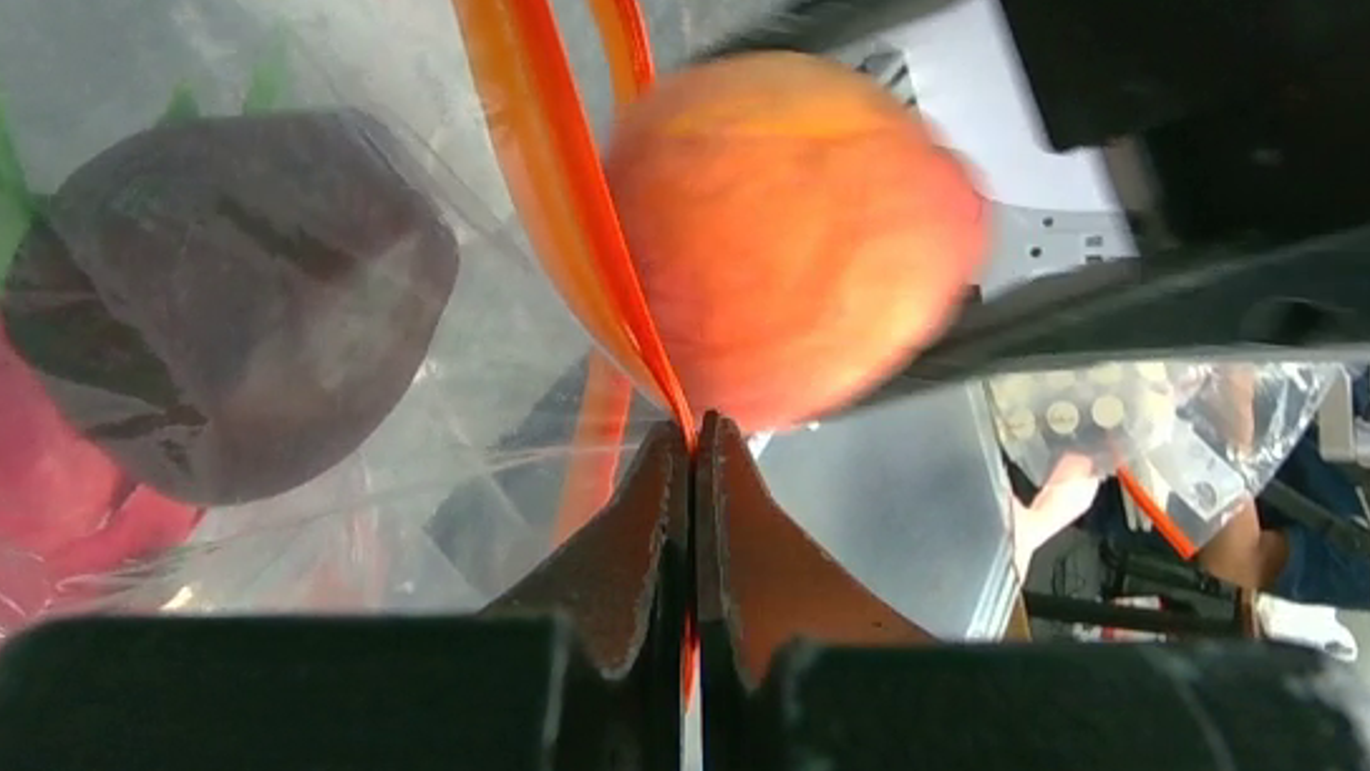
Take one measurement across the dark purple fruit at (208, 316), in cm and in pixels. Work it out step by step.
Physical size ~ 13.6 cm
Edges: (89, 437), (388, 137)
Apparent size = sqrt((388 - 89)**2 + (437 - 137)**2) = 424 px
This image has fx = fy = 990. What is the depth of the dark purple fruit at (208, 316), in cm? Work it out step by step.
Distance = focal length * physical size / apparent size = 990 * 13.6 / 424 = 31.8 cm
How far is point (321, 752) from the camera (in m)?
0.03
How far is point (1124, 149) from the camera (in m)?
0.19
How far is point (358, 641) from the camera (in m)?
0.03
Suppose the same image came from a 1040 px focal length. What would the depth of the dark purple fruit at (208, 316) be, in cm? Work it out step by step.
Distance = focal length * physical size / apparent size = 1040 * 13.6 / 424 = 33.4 cm
